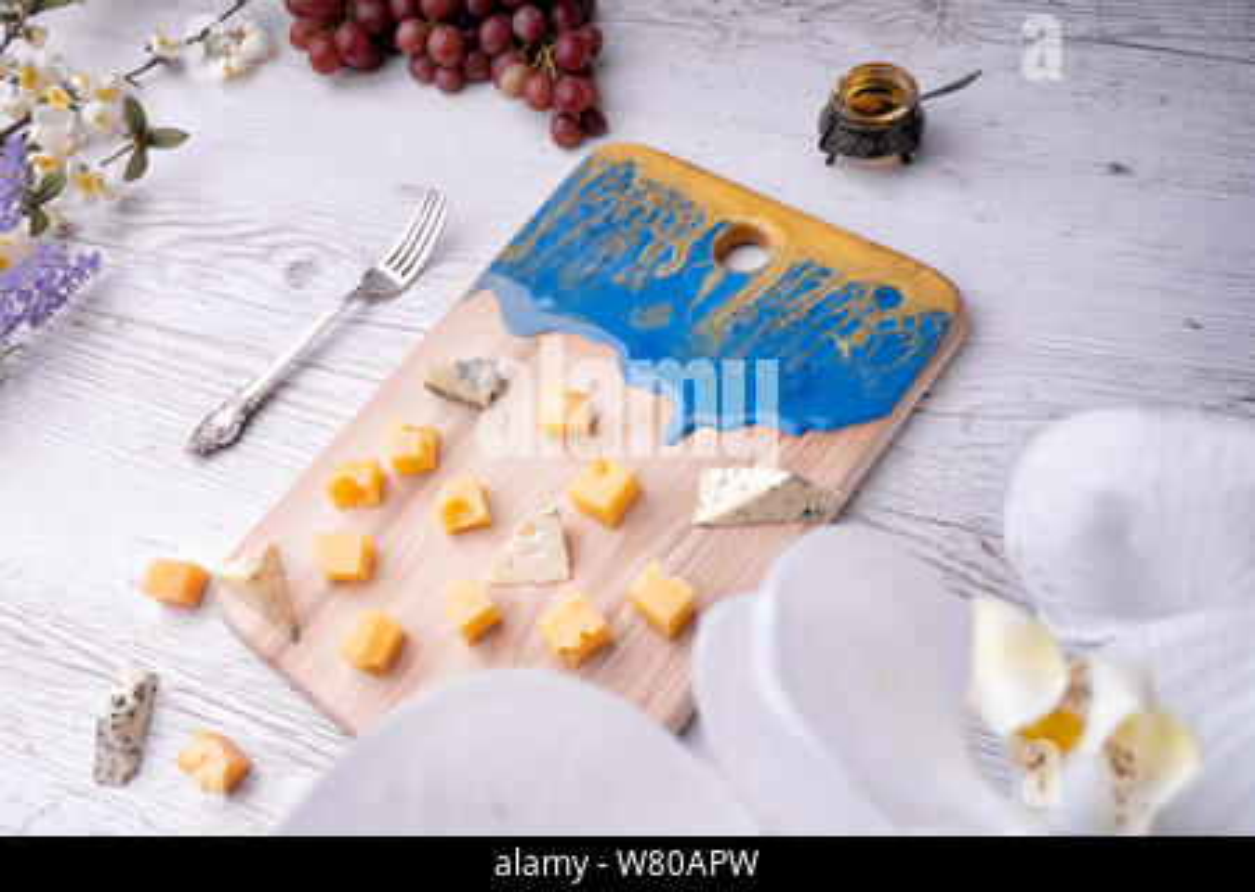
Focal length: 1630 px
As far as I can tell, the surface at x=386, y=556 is 697 mm from the camera.
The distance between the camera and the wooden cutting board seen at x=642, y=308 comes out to 740 mm.
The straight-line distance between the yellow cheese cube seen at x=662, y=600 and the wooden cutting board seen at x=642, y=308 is 152 mm.
